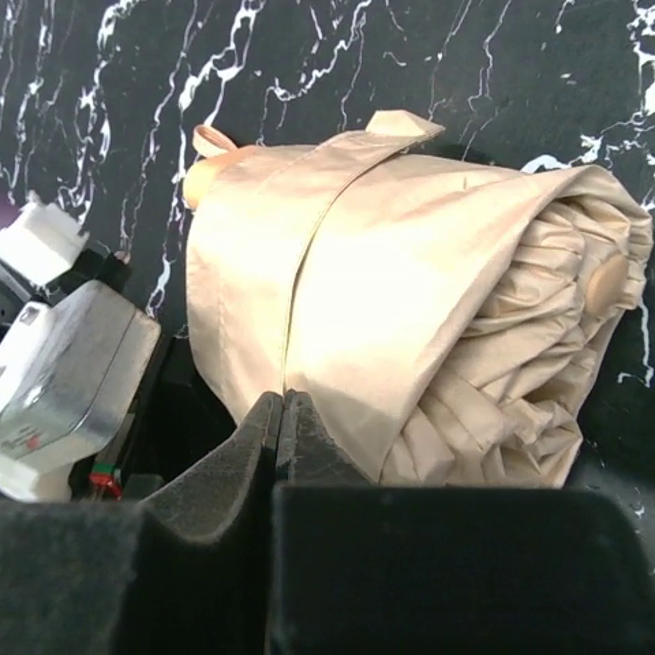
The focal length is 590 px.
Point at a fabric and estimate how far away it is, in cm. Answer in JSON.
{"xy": [415, 283], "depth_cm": 14.5}
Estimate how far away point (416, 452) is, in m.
0.14
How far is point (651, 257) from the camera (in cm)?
19.7
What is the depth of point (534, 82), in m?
0.22
